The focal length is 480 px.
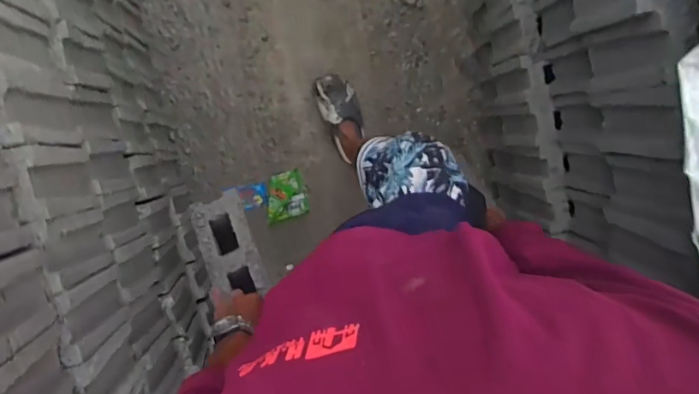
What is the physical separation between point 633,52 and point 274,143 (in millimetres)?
980

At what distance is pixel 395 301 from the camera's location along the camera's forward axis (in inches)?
13.48

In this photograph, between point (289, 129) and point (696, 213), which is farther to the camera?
point (289, 129)

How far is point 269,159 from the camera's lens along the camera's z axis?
143.6 centimetres

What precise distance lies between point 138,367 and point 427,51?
44.92 inches

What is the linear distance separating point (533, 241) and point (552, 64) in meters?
0.537

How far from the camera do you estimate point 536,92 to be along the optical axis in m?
1.031

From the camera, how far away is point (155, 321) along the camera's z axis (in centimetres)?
95.5

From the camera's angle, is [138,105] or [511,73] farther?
[138,105]

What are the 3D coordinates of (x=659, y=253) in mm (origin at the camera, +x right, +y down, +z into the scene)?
(450, 83, 699)

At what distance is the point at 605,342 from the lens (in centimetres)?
28.1

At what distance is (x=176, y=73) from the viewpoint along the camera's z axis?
1.397 metres

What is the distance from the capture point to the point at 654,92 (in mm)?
663

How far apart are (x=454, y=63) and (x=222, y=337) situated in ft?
3.580

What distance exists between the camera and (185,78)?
1400 millimetres

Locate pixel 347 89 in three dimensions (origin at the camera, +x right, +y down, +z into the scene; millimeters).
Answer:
(-6, -305, 1367)

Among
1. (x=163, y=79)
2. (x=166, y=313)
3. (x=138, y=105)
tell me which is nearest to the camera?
(x=166, y=313)

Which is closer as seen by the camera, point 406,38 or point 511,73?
point 511,73

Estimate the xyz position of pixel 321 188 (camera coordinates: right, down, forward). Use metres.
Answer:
(-0.085, -0.025, 1.465)

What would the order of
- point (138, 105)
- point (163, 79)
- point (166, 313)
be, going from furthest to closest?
point (163, 79)
point (138, 105)
point (166, 313)

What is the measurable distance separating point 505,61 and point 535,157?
22.4 centimetres

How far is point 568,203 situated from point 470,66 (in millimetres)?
587

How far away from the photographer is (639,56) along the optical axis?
2.218ft
